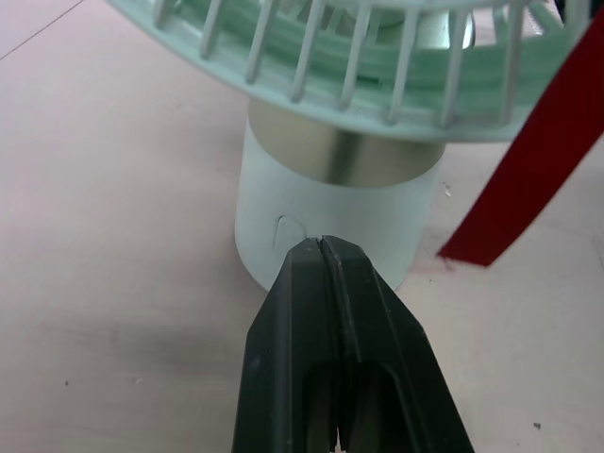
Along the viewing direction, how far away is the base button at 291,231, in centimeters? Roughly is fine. 12 cm
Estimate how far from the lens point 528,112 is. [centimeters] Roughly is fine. 6 cm
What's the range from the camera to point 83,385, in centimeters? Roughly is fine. 12 cm
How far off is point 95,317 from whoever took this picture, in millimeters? 130 mm
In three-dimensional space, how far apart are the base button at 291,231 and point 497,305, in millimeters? 90 mm
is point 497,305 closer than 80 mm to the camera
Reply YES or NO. NO
